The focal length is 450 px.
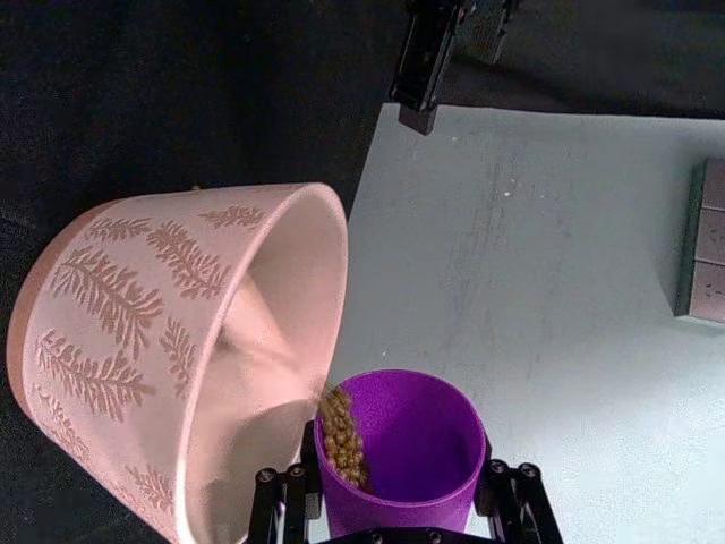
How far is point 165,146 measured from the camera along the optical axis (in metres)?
0.194

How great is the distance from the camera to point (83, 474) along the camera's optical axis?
19.3 cm

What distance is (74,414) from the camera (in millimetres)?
126

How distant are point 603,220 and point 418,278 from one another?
0.329 m

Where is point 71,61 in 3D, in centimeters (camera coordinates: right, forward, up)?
(-9.3, 14.1, 6.8)

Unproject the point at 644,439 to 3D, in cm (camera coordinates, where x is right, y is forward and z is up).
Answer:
(43.4, 68.0, -25.6)

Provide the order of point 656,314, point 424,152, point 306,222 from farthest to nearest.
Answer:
point 424,152, point 656,314, point 306,222

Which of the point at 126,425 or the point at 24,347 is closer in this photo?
the point at 126,425

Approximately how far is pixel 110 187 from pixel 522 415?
2.276 ft

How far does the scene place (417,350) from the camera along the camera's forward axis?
754 mm

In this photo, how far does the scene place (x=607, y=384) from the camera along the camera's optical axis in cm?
70.1

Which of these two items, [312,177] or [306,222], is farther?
[312,177]

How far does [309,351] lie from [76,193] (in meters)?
0.128

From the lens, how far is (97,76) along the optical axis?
15.2 cm

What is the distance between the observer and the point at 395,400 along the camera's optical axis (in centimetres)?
16.5

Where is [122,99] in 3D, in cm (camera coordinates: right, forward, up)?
(-8.9, 16.4, 6.4)

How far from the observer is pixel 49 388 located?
13.1cm

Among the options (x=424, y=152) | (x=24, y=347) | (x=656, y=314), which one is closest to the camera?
(x=24, y=347)

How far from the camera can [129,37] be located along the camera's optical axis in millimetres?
160

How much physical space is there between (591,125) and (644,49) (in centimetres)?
13.8

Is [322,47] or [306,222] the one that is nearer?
[306,222]

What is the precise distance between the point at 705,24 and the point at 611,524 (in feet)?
2.458

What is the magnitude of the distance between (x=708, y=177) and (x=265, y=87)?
29.82 inches
